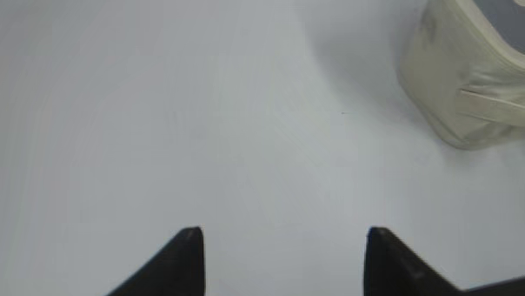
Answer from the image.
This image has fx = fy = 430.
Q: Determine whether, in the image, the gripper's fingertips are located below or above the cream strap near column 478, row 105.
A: below
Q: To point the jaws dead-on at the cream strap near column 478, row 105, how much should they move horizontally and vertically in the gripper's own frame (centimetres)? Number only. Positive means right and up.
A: [+19.1, -4.3]
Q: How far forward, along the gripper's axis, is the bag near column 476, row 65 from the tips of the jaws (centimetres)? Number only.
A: 28.5
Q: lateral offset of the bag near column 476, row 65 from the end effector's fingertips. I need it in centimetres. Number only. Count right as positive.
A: +17.6
